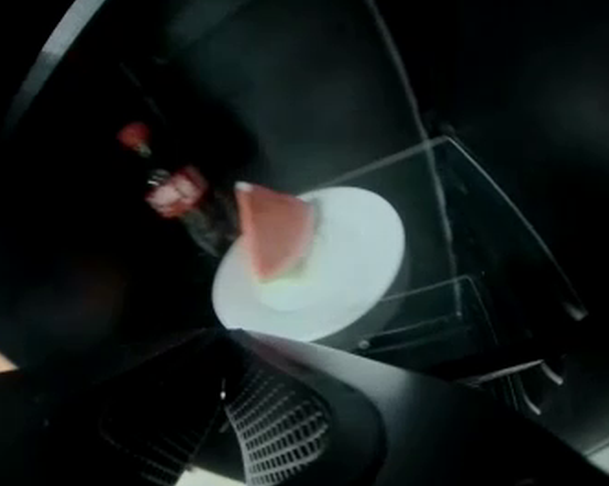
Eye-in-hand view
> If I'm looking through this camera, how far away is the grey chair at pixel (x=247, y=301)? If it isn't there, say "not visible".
not visible
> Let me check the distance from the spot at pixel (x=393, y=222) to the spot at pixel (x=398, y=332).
It's about 17.3 in.
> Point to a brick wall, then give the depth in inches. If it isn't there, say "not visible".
not visible
